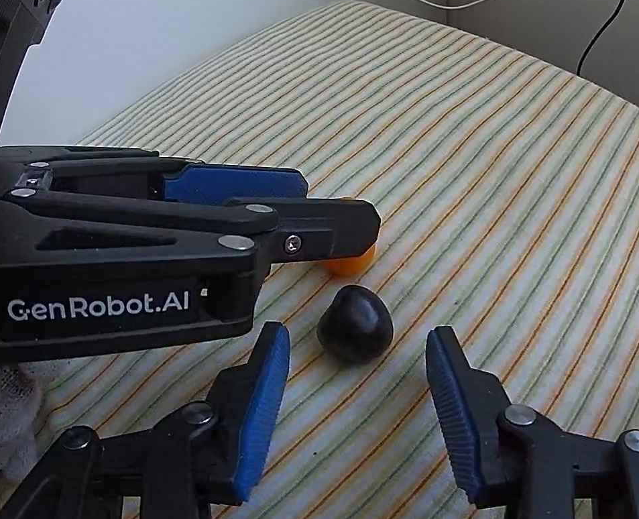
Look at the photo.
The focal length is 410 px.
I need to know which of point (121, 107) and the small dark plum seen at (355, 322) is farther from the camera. point (121, 107)
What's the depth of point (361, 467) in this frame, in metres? Somewhere near 0.115 metres.
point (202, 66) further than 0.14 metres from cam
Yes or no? yes
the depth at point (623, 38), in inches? Depth: 10.1 inches.
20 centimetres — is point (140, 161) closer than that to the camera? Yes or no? yes
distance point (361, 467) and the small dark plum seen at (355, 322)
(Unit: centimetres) Looks like 4.6 centimetres.
